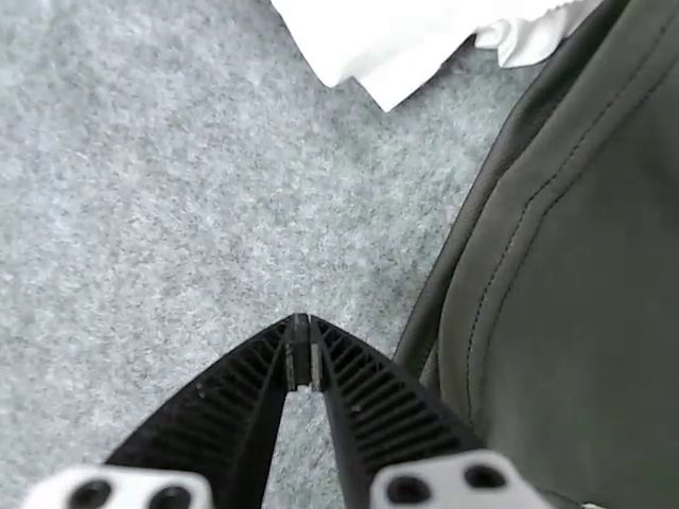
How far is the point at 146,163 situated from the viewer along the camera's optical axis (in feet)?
0.511

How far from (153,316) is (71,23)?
9.6cm

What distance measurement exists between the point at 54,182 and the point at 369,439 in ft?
0.438

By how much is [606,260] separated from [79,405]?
0.610 feet

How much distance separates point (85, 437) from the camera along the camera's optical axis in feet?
0.577

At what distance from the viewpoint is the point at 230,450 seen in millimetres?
84

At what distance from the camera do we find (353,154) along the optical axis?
152 mm

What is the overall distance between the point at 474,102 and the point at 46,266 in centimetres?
15.0

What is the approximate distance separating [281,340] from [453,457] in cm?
5.2

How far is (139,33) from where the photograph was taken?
14.9 centimetres

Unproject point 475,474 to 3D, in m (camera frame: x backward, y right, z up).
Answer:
(-0.075, 0.023, -0.035)

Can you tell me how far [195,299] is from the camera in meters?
0.164

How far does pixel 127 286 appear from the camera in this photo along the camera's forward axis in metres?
0.164

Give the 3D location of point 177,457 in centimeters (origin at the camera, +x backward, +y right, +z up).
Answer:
(-8.1, -2.5, -3.5)

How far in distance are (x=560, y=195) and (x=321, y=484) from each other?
127 millimetres

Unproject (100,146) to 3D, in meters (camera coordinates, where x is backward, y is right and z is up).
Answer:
(-0.156, -0.073, 0.033)

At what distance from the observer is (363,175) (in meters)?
0.153

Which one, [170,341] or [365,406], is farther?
[170,341]

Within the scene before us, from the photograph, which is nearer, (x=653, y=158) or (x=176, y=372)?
(x=653, y=158)

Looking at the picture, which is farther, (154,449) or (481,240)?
(481,240)

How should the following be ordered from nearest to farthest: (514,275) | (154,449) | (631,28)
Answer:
1. (154,449)
2. (631,28)
3. (514,275)

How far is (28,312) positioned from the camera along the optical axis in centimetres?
16.8

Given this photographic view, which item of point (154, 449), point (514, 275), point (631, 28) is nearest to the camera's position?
point (154, 449)
